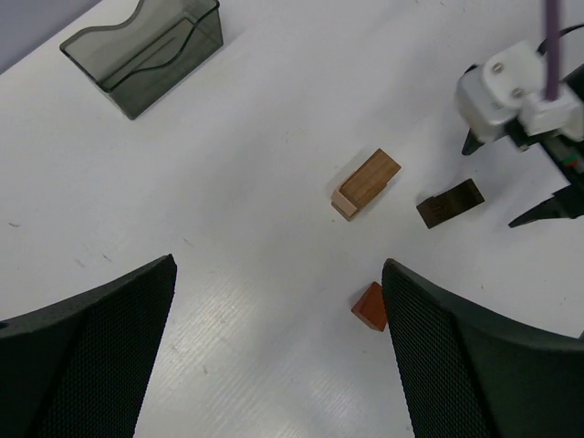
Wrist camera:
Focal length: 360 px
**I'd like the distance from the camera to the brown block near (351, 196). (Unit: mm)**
approx. 348 millimetres

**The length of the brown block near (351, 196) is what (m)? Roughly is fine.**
approx. 0.08 metres

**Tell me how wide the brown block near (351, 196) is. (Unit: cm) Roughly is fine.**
approx. 3 centimetres

